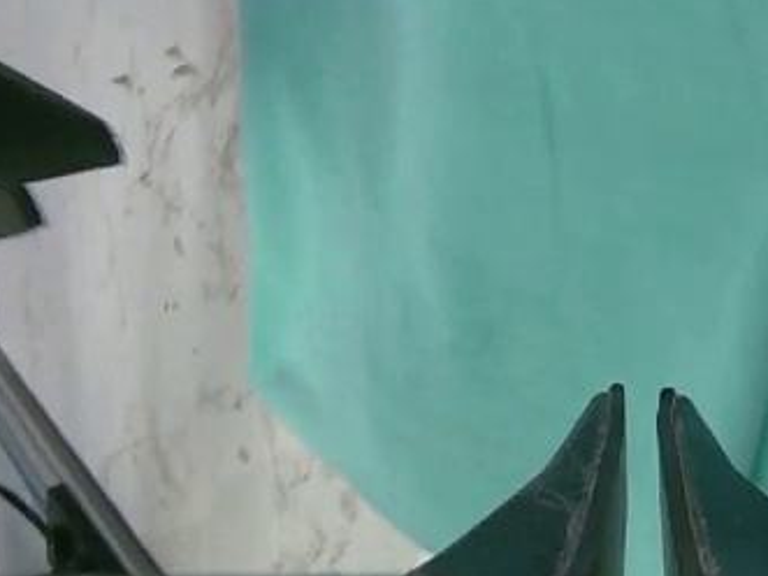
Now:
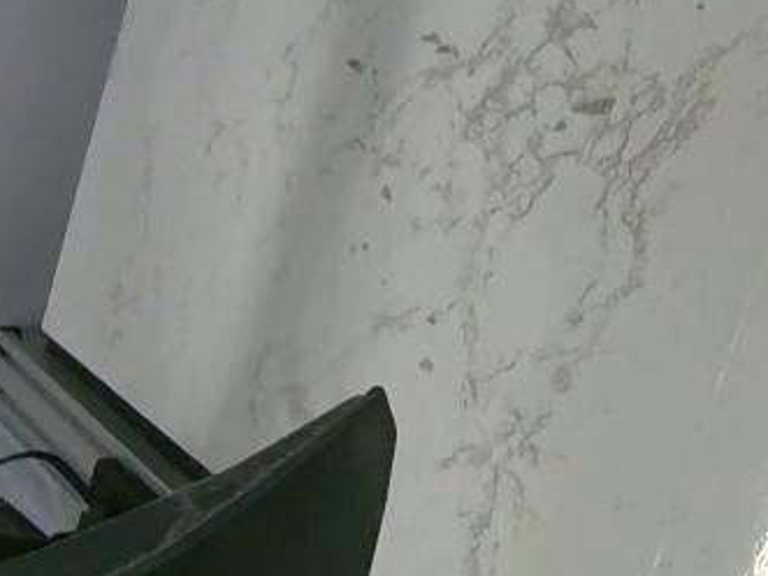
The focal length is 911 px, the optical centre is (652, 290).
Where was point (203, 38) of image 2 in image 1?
[17, 34]
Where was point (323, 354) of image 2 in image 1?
[170, 419]
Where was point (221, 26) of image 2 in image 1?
[25, 21]
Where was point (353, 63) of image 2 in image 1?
[124, 79]
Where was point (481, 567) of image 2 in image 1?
out of view
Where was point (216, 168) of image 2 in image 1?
[58, 192]
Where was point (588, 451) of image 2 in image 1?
out of view
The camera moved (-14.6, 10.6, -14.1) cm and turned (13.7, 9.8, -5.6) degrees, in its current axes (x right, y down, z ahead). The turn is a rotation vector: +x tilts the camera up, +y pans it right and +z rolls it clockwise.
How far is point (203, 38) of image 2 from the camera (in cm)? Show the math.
Match in image 1: (17, 34)
Lens distortion: too large to triangulate
Depth by eye ~ 63.9 cm
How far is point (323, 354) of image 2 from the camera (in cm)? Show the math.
Match in image 1: (170, 419)
Lens distortion: small
With the camera's turn undone = (170, 419) rotated by (-13.7, -9.8, 5.6) degrees = (-118, 618)
Shift in x = -118 - 323 = -441 px
Pixels from centre = -118 - 652 = -770 px
Depth = (focal length * move right - pixels from centre * move ahead) / shift = (911 * (-14.6) - (-770) * (-14.1)) / (-441) = (-13300.6 - 10857) / (-441) = -24157.6 / (-441) = 54.8 cm
